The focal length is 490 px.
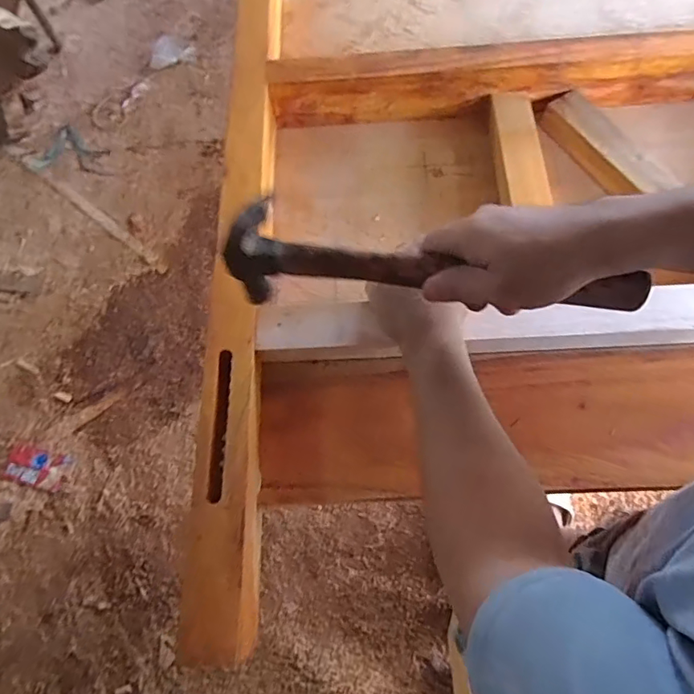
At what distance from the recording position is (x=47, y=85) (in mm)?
1850

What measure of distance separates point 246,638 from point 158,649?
3.380 ft

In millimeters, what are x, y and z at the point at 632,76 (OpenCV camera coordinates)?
(381, -361, 655)

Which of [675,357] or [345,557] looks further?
[345,557]

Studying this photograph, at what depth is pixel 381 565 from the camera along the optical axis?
1.263 metres

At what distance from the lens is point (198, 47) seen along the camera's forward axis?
192.9 centimetres

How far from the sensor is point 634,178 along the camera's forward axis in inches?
24.21

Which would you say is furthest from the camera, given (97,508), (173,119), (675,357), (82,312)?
(173,119)

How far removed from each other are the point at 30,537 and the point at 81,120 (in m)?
1.428

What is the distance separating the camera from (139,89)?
185.7cm

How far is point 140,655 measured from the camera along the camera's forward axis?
3.996 ft

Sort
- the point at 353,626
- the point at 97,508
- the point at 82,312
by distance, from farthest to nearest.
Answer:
1. the point at 82,312
2. the point at 97,508
3. the point at 353,626

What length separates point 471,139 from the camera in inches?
27.16

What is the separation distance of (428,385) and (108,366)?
1351mm

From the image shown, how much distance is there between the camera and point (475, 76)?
2.123 ft

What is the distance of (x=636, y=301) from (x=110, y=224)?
169.9cm

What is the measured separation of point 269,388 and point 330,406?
69 mm

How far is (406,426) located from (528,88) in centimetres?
49.8

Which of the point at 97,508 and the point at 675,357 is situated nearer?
the point at 675,357

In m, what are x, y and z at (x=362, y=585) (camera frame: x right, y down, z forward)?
(0.040, 0.608, 1.253)

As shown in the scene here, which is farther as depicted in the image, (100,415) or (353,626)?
(100,415)

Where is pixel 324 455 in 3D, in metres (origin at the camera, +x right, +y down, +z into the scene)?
(-0.023, 0.109, 0.493)

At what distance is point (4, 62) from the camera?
5.638 ft
